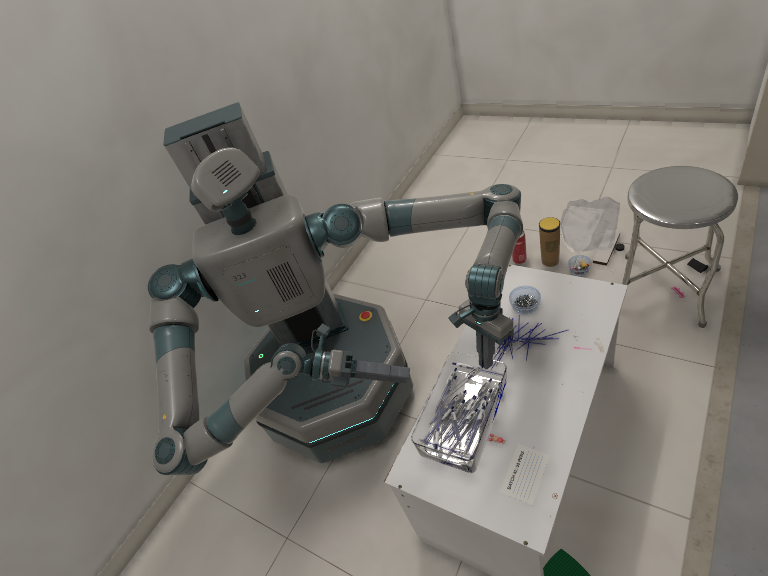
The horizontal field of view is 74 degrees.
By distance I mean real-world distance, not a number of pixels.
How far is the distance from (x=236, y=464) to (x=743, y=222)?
2.196 metres

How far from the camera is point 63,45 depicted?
123.8 cm

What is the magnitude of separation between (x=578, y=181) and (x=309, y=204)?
4.348ft

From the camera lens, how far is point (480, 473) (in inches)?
47.63

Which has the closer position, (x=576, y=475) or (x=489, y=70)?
(x=576, y=475)

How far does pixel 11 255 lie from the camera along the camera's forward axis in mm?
1231

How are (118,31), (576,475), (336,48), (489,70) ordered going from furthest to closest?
(489,70) → (336,48) → (576,475) → (118,31)

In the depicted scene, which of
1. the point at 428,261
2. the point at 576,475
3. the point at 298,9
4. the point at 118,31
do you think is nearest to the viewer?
the point at 118,31

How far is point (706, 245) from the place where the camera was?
6.065ft

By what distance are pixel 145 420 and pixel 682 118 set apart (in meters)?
2.809

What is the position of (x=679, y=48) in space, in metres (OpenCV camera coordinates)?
(1.392, -1.129, 2.409)

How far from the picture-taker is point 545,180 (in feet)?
8.425

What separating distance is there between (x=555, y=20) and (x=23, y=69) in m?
2.360

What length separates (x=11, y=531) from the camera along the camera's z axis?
53.50 inches

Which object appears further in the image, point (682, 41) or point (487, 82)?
point (487, 82)

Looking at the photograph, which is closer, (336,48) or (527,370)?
(527,370)

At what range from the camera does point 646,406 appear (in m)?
1.638

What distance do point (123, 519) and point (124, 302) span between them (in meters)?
0.725

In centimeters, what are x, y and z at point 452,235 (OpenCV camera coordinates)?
(32.8, -25.1, 244.8)

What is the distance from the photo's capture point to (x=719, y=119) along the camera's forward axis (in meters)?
2.537

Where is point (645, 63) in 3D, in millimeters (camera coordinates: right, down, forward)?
(1291, -1109, 2524)

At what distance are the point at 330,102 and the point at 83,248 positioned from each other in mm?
1157

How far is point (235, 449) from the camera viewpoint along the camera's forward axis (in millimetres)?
1904
